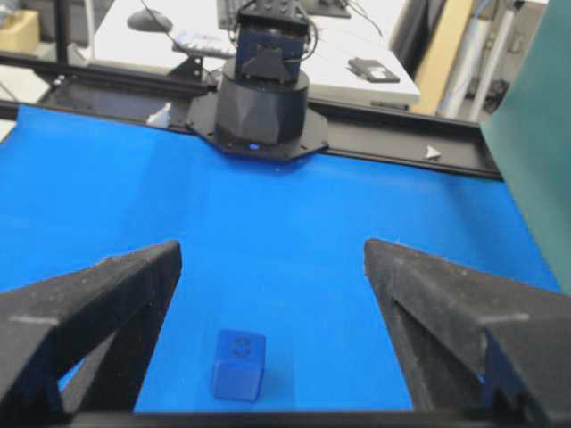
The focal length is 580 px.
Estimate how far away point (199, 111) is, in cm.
81.2
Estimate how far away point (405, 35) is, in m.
2.245
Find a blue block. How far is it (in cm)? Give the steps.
Location: (241, 349)
Opposite edges: (235, 399), (243, 332)
Span in the image = sqrt((243 - 235)^2 + (399 - 332)^2) = 67 px
Actual span ≈ 5.2 cm
Depth = focal length * actual span / span in the image = 580 * 5.2 / 67 = 45.0 cm
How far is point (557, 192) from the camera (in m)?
0.702
